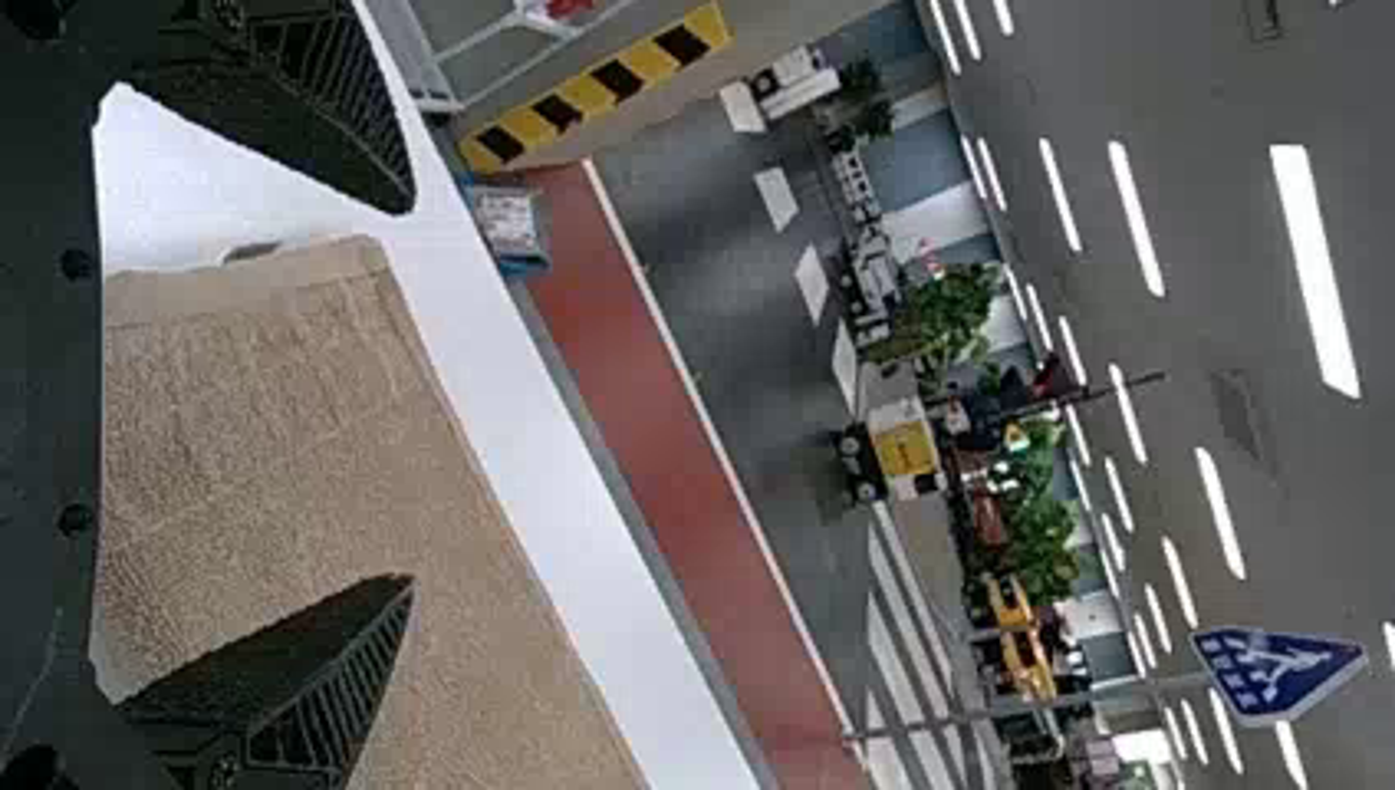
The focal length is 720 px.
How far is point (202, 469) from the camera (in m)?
0.219
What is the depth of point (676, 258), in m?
3.526
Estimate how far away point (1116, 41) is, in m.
4.729
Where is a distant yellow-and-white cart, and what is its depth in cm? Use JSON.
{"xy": [903, 449], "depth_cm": 531.0}
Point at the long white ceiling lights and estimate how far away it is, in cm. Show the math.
Pixel: (1314, 261)
Opposite edges: (1287, 146), (1342, 393)
Size in pixels = sqrt((1342 - 1287)^2 + (393 - 146)^2) = 253 px
Real size ≈ 121.3 cm
Depth = focal length * real size / size in pixels = 720 * 121.3 / 253 = 345.2 cm
